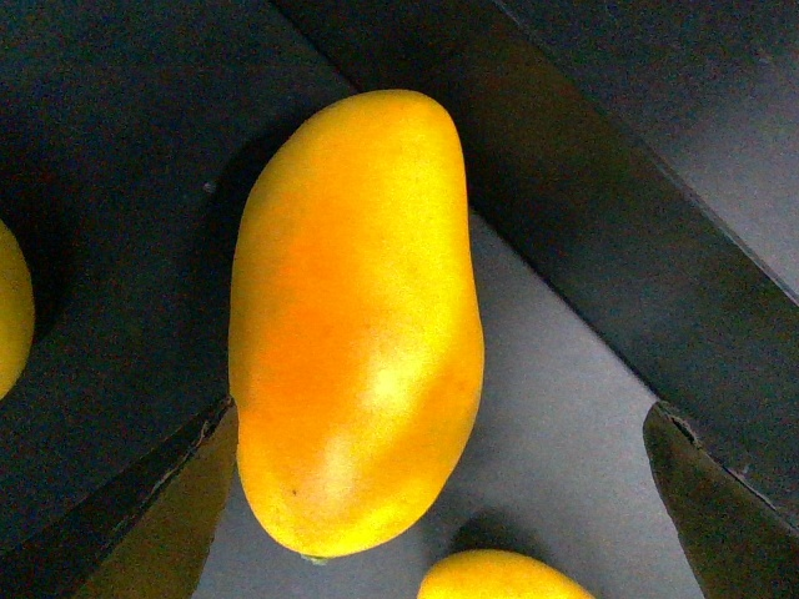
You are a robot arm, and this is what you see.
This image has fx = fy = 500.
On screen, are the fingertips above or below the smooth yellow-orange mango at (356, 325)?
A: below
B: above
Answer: A
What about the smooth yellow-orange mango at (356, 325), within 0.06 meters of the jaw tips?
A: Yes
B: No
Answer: A
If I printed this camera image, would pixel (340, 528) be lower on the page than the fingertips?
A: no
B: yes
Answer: B
